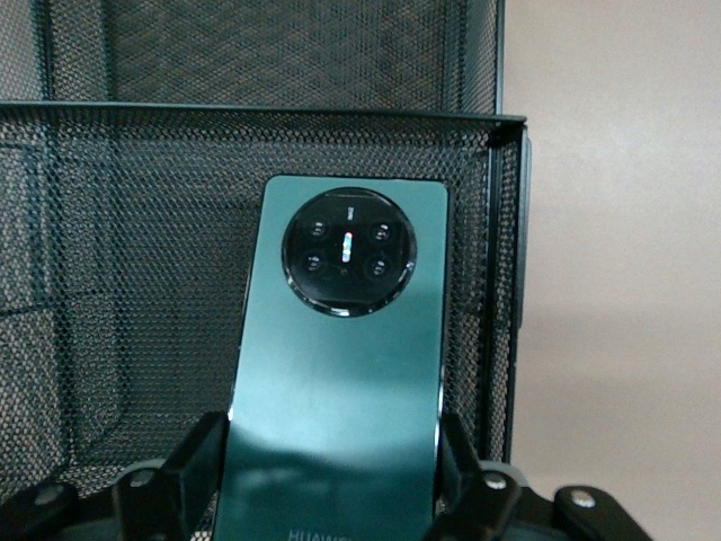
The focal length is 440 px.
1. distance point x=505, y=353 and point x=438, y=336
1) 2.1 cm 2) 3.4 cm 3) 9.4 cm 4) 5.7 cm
4
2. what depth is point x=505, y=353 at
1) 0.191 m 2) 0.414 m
1
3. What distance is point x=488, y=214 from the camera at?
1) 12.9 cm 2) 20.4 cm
2
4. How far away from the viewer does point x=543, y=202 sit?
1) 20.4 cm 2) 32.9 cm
2
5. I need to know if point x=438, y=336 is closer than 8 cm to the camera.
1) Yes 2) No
2
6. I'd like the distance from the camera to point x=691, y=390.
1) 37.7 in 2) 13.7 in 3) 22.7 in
2
